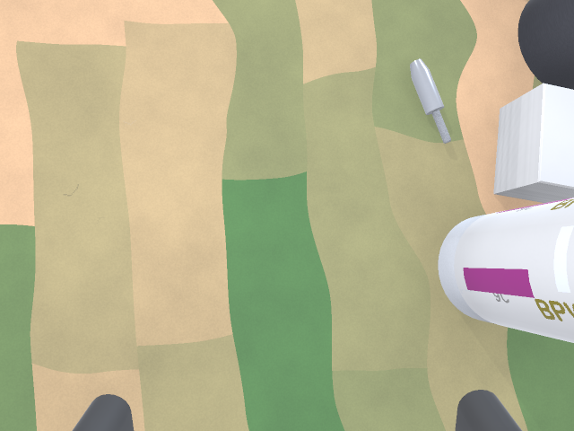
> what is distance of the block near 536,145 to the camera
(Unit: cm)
approximately 18.0 cm
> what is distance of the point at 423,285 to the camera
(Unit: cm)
approximately 19.6 cm
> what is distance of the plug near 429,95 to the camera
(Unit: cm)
approximately 20.0 cm
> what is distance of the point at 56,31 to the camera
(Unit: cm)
approximately 18.8 cm
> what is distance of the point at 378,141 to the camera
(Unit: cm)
approximately 20.3 cm
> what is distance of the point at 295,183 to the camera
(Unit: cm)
approximately 19.4 cm
